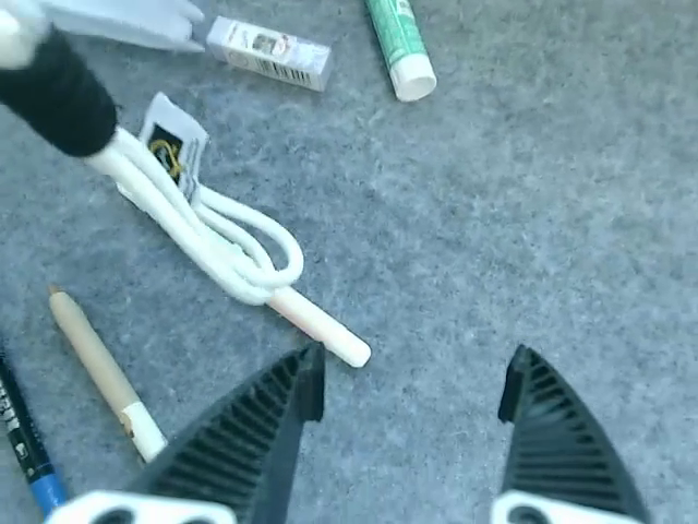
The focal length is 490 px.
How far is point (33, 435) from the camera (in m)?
0.207
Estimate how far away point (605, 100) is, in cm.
23.8
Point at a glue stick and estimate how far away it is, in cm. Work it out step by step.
Pixel: (397, 43)
Edges: (383, 53), (421, 39)
Size in pixels = √((421 - 383)² + (53 - 39)²) = 40 px
Real size ≈ 1.9 cm
Distance from the camera = focal length · real size / size in pixels = 490 · 1.9 / 40 = 23.3 cm
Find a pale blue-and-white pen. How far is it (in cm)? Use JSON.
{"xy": [323, 329], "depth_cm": 20.8}
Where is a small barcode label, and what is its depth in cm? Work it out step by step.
Pixel: (267, 52)
Edges: (207, 33), (328, 71)
Size in pixels = √((328 - 207)² + (71 - 33)²) = 127 px
Real size ≈ 6.2 cm
Distance from the camera = focal length · real size / size in pixels = 490 · 6.2 / 127 = 23.9 cm
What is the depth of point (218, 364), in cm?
21.6
